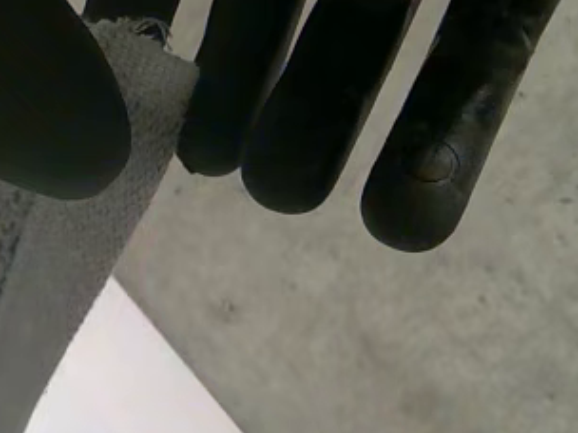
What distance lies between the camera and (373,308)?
2.333ft

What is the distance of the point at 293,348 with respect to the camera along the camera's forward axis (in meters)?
0.734

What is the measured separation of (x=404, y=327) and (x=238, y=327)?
6.33 inches

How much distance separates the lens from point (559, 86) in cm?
65.8

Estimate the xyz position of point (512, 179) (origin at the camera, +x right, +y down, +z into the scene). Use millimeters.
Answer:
(187, -31, 672)

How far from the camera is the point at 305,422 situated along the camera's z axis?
736mm

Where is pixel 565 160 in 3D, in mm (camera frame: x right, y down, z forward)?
(226, -46, 660)

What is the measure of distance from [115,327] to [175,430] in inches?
4.61

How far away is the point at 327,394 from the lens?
0.727m

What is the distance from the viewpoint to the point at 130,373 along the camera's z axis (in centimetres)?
68.7

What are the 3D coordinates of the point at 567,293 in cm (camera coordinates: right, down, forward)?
(23.1, 6.5, 66.5)

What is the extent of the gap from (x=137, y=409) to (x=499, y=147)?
0.390 m

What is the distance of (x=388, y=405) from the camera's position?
28.04 inches

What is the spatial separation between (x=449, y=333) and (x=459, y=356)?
0.022 metres

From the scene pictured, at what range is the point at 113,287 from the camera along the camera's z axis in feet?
2.502

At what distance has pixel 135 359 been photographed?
2.319 ft
